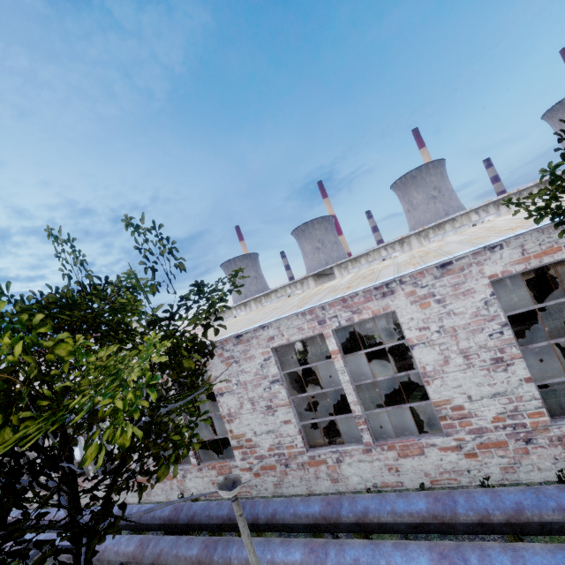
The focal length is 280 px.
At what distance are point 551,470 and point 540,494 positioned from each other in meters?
2.43

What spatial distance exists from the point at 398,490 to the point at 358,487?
3.35 ft

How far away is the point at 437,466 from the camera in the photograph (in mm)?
6727

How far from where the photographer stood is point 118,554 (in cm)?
659

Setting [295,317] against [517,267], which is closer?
[517,267]

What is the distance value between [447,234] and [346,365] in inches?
1556

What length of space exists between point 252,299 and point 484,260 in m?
29.6

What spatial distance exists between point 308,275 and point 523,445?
25.7 metres

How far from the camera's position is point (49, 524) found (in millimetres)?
2648

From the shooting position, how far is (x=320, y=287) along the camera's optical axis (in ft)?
41.9

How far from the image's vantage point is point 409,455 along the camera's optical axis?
6973 millimetres

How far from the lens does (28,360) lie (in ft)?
9.08

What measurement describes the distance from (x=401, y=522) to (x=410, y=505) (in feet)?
1.02

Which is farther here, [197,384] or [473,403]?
[197,384]

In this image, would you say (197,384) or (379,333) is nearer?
(197,384)

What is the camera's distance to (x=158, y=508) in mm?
4164

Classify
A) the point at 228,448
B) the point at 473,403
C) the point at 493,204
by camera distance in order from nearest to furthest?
the point at 473,403, the point at 228,448, the point at 493,204

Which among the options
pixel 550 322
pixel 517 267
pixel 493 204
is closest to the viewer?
pixel 517 267

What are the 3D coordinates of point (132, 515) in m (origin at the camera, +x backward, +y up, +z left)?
(-4.26, -3.51, 2.26)

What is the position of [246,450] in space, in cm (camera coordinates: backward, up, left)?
(-897, -534, 114)

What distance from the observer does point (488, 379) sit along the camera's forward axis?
20.4ft

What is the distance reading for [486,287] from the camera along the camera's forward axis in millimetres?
6137

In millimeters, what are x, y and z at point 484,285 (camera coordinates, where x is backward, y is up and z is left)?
(-6156, -67, -4396)
